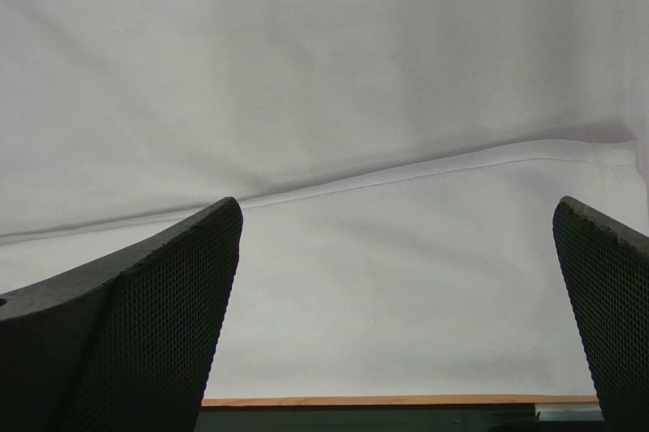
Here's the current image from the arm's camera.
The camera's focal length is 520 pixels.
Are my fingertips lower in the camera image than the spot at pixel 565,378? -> no
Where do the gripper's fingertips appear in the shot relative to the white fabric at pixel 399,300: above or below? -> above
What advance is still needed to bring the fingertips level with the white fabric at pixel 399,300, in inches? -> 1.0
